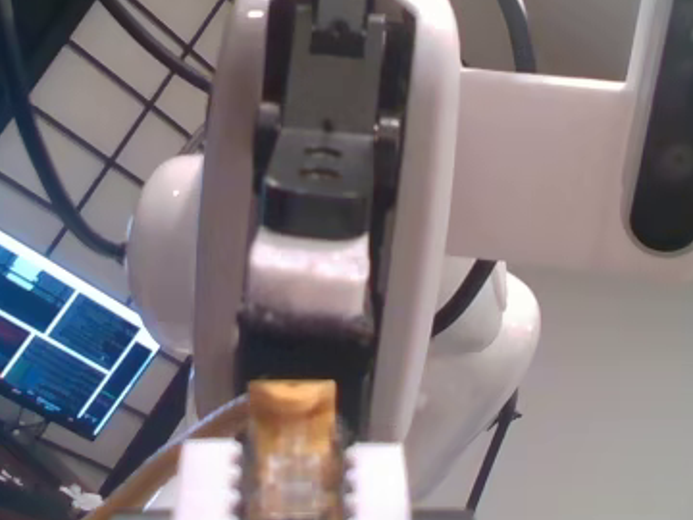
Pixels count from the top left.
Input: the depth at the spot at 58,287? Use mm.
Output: 2534 millimeters
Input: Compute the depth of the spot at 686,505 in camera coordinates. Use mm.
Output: 2784 millimeters
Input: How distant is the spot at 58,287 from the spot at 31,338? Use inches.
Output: 4.7 inches
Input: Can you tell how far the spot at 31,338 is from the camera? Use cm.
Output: 252.1 centimeters
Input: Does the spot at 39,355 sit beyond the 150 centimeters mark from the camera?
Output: yes
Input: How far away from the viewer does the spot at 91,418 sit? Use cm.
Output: 268.7 centimeters
